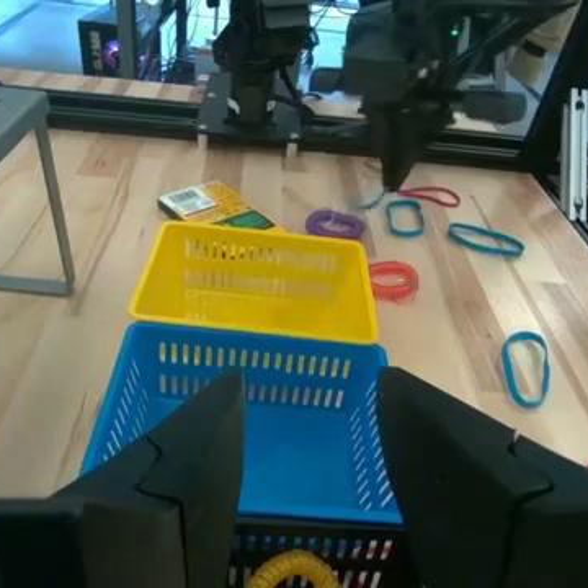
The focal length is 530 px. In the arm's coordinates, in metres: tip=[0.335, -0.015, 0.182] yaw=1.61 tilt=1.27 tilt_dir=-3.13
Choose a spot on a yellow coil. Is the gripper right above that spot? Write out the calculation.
Yellow coil: at (296, 562)
Where the gripper would land: below the image
Offset right in the image: about 0.014 m
Offset up in the image: about 0.039 m
Image right, in the arm's axes = (cos(yaw), sin(yaw)) = (cos(1.61), sin(1.61)) = (-0.039, 0.999)
Image up, in the arm's axes = (-sin(yaw), cos(yaw)) = (-0.999, -0.039)
Move = offset right * image right + offset up * image up = 0.014 * (-0.039, 0.999) + 0.039 * (-0.999, -0.039) = (-0.040, 0.012) m
New position = tip + move = (0.335, -0.015) + (-0.040, 0.012) = (0.295, -0.003) m
Length of the move = sqrt((-0.040)^2 + 0.012^2) = 0.042 m
Lined up (within 0.02 m)? 0.042 >= 0.02, so no
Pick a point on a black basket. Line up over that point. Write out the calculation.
Black basket: at (366, 552)
Where the gripper would land: below the image
Offset right in the image: about 0.046 m
Offset up in the image: about 0.047 m
Image right, in the arm's axes = (cos(yaw), sin(yaw)) = (cos(1.61), sin(1.61)) = (-0.039, 0.999)
Image up, in the arm's axes = (-sin(yaw), cos(yaw)) = (-0.999, -0.039)
Move = offset right * image right + offset up * image up = 0.046 * (-0.039, 0.999) + 0.047 * (-0.999, -0.039) = (-0.049, 0.044) m
New position = tip + move = (0.335, -0.015) + (-0.049, 0.044) = (0.286, 0.029) m
Length of the move = sqrt((-0.049)^2 + 0.044^2) = 0.066 m
Lined up before moving (within 0.02 m)? 0.066 >= 0.02, so no
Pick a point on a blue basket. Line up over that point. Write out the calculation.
Blue basket: at (316, 472)
Where the gripper would land: below the image
Offset right in the image: about 0.031 m
Offset up in the image: about 0.111 m
Image right, in the arm's axes = (cos(yaw), sin(yaw)) = (cos(1.61), sin(1.61)) = (-0.039, 0.999)
Image up, in the arm's axes = (-sin(yaw), cos(yaw)) = (-0.999, -0.039)
Move = offset right * image right + offset up * image up = 0.031 * (-0.039, 0.999) + 0.111 * (-0.999, -0.039) = (-0.112, 0.027) m
New position = tip + move = (0.335, -0.015) + (-0.112, 0.027) = (0.223, 0.012) m
Length of the move = sqrt((-0.112)^2 + 0.027^2) = 0.115 m
Lined up before moving (within 0.02 m)? 0.115 >= 0.02, so no
